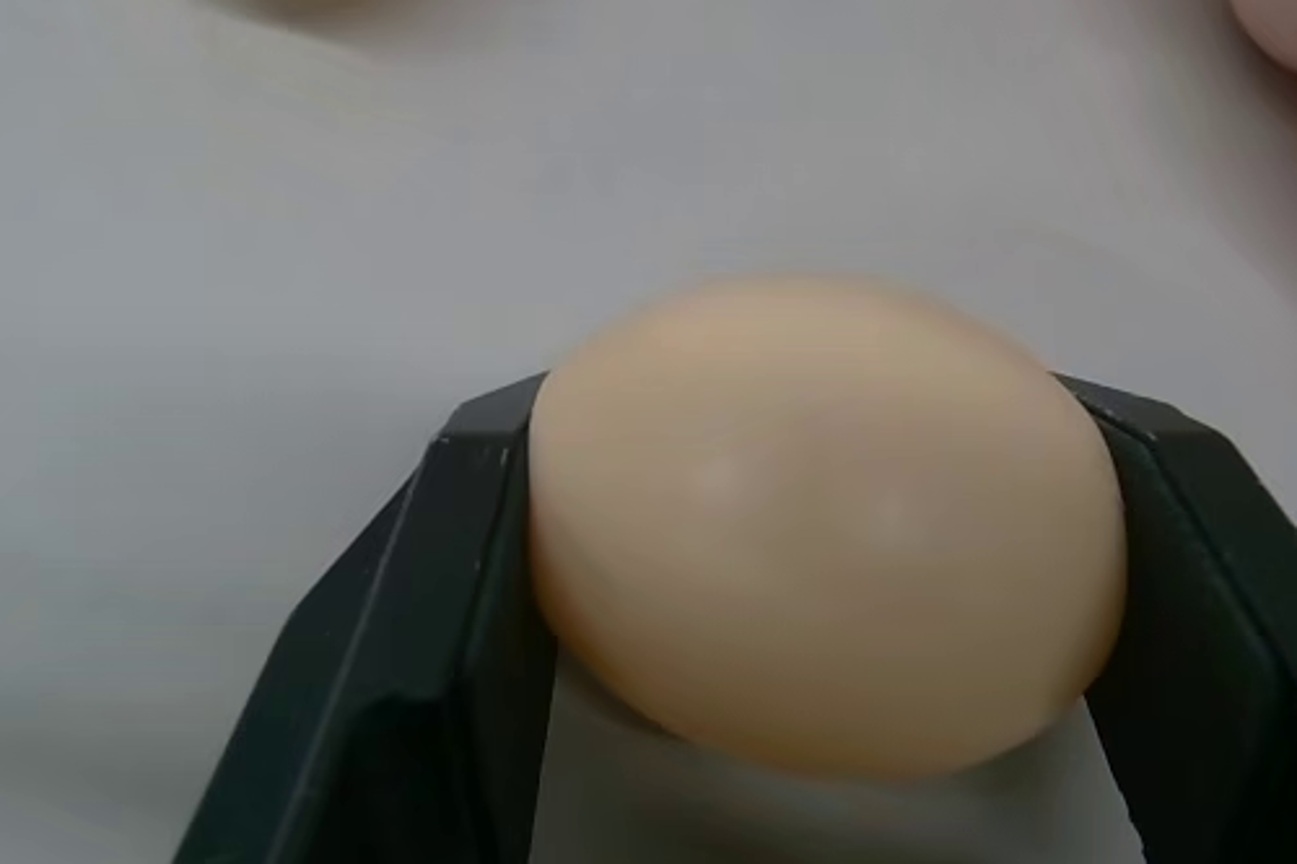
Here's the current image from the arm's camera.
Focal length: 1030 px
Query: For a 0.81 in opening, is the egg at [826, 515] narrow enough? Answer yes or no.
Result: no
Query: Quick one: depth of the egg at [826, 515]? In inches, please.
Result: 3 in
